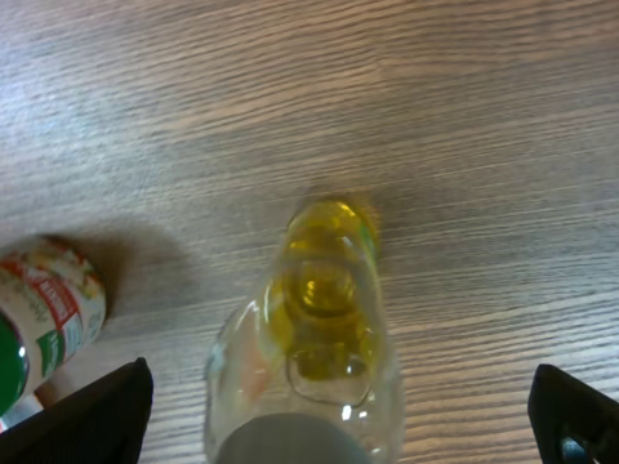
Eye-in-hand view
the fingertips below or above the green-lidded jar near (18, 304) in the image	Below.
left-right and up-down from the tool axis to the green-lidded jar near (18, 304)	Left by 5 in, down by 1 in.
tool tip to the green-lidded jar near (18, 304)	6 in.
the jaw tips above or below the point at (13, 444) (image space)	Above.
